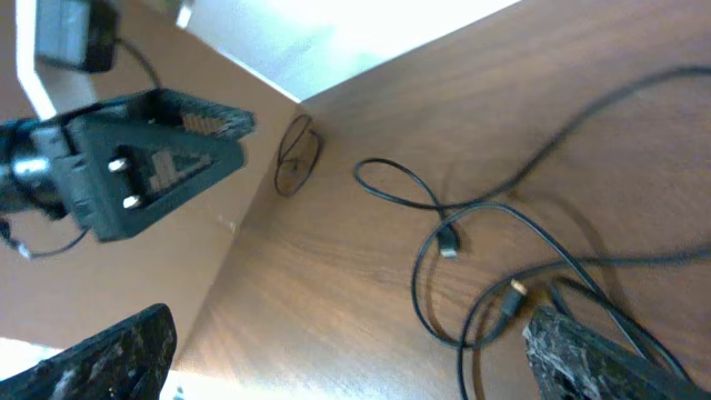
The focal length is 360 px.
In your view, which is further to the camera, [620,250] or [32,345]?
[32,345]

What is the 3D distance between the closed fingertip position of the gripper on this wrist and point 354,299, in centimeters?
39.9

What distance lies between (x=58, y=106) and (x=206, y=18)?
785mm

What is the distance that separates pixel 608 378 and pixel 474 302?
28.8 centimetres

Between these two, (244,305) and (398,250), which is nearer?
(398,250)

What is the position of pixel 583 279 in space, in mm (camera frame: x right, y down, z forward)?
(175, 61, 271)

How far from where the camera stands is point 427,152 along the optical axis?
0.499 m

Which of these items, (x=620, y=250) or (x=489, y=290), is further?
(x=489, y=290)

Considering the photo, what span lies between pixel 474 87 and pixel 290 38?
0.490 m

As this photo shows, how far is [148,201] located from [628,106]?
37.4 centimetres

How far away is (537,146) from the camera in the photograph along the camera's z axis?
0.361 metres

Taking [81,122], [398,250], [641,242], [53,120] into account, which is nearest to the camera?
[81,122]

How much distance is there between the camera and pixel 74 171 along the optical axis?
0.187m

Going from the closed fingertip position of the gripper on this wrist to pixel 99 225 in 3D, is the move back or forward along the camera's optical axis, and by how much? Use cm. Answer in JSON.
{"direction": "forward", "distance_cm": 9.3}

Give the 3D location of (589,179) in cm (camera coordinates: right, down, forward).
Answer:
(20.2, -1.6, 30.5)

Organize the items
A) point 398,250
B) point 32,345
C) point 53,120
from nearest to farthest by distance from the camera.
point 53,120, point 398,250, point 32,345

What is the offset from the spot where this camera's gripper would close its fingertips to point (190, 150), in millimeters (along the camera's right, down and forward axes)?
(-88, -61, 101)

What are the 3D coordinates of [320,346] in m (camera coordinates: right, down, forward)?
(-0.044, 0.202, 0.493)

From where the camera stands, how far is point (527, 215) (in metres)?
0.337

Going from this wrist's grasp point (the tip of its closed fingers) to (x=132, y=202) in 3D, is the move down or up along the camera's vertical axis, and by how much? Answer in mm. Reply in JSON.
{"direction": "up", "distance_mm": 33}

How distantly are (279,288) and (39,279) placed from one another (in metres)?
0.574

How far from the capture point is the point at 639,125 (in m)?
0.292

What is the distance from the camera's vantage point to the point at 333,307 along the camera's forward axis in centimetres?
50.9

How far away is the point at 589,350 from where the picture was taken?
7.2cm

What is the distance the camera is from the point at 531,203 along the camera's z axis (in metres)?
0.338

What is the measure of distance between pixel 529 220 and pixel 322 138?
1.871ft

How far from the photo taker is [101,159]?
0.580 ft
